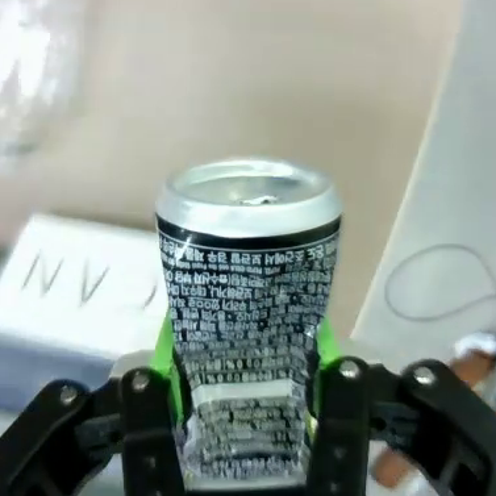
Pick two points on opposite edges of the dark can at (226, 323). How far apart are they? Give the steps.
True size ≈ 3.8 cm
Edge pixels: (171, 325), (321, 322)
Apparent size = √((321 - 171)² + (325 - 322)²) = 150 px
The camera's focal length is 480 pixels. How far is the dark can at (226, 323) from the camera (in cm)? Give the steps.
Depth = focal length · true size / apparent size = 480 · 3.8 / 150 = 12.2 cm
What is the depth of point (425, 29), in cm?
32.5
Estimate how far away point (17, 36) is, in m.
0.327
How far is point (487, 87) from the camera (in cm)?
116.9
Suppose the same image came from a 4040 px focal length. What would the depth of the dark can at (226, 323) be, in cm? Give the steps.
Depth = focal length · true size / apparent size = 4040 · 3.8 / 150 = 102.3 cm
